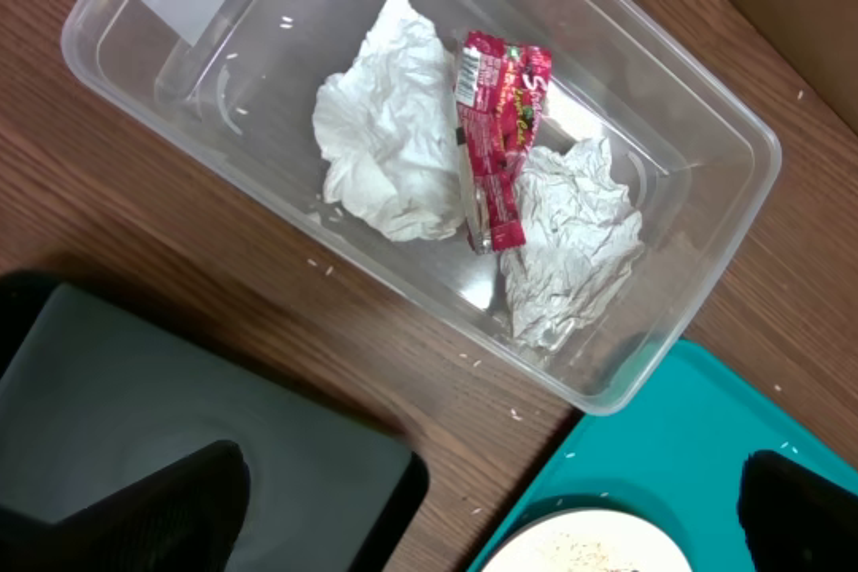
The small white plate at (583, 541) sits 34.2 cm from the gripper's fingertips.
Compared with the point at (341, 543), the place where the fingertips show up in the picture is higher.
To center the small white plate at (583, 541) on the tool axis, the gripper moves 6.7 cm to the right and 27.2 cm down.
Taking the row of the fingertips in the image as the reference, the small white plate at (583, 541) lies below it.
